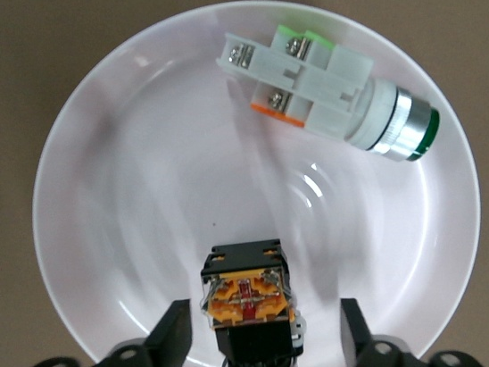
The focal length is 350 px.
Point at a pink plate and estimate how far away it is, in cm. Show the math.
Pixel: (108, 114)
Endpoints: (33, 200), (479, 200)
Size in pixels = 479 - 33 = 446 px
Actual size ~ 18.1 cm
Distance from the camera = focal length * actual size / size in pixels = 350 * 18.1 / 446 = 14.2 cm
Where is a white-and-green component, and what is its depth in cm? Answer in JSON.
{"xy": [326, 91], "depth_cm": 11.1}
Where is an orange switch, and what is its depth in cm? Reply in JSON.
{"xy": [248, 304], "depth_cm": 13.5}
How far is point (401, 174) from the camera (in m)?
0.152
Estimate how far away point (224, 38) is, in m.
0.126
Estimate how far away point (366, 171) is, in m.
0.153
